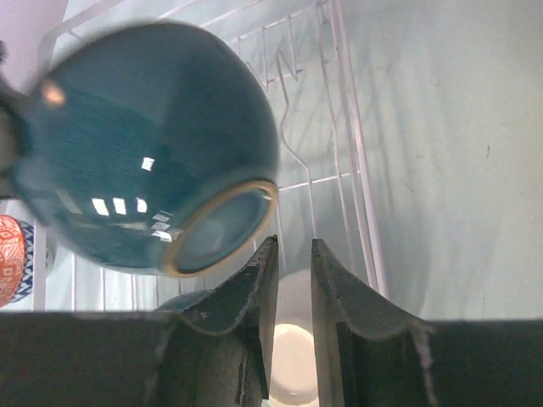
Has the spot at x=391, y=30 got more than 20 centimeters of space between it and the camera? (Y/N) Y
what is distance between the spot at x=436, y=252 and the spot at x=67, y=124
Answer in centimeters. 26.3 centimeters
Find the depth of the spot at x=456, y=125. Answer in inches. 11.4 inches
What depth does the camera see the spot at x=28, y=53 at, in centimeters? 62.5 centimeters
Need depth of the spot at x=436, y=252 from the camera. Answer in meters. 0.284 meters
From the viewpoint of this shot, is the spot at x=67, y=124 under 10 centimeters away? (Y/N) N
